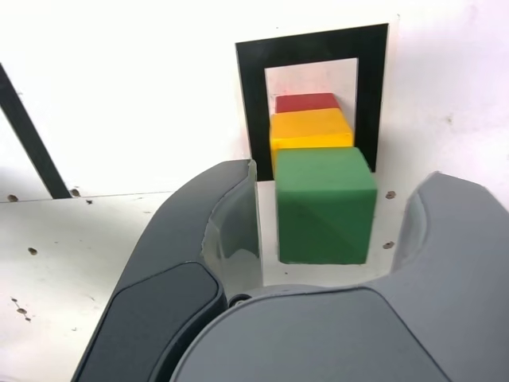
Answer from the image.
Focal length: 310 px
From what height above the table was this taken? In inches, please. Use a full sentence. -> The lens's height over the table is 8.8 inches.
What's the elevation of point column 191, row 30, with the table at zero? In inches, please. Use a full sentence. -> Measured up from the table, point column 191, row 30 is at 0.0 inches.
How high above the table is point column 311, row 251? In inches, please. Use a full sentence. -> Point column 311, row 251 is 5.1 inches above the table.
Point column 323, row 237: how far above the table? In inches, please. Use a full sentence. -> Point column 323, row 237 is 5.0 inches above the table.
